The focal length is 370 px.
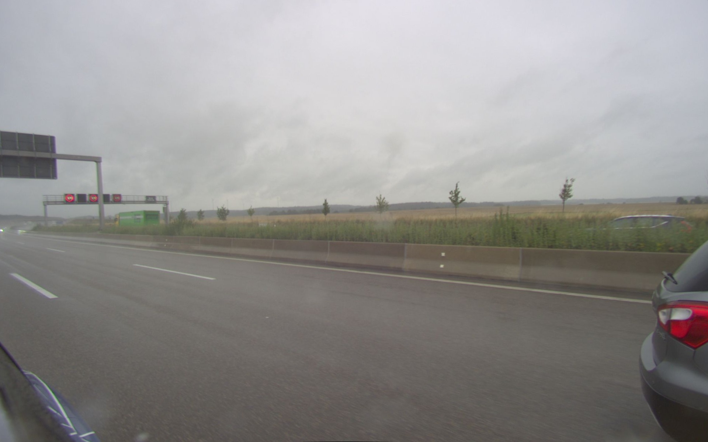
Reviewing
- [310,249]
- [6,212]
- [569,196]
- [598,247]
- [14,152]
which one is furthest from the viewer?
[14,152]

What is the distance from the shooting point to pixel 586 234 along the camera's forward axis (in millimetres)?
9113

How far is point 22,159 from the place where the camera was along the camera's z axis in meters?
33.7

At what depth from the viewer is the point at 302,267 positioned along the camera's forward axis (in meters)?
13.2

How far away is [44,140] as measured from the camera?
35.1 metres

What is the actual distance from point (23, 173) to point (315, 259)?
115 feet

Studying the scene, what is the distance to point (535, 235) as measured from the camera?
9.95 metres

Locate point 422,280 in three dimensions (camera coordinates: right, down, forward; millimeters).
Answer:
(2034, 1612, 10108)

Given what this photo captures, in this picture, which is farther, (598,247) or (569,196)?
(569,196)

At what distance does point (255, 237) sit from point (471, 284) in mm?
11208

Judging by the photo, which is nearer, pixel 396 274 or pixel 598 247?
pixel 598 247

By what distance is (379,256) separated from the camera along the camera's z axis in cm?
1245

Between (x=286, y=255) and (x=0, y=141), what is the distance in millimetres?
34105

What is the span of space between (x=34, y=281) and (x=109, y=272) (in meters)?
2.03

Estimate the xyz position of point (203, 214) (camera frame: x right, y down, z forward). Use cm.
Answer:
(-3097, -120, 7871)

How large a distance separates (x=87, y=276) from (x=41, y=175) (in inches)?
1296

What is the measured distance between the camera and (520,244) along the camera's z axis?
10121 mm

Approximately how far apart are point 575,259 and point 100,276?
13.1 m

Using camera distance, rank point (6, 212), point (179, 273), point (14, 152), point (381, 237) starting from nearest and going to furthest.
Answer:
point (6, 212) → point (179, 273) → point (381, 237) → point (14, 152)

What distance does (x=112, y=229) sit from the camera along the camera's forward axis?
114 ft

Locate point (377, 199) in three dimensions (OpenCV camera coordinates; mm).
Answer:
(3472, -2321, 44185)

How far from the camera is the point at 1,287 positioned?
30.4 feet
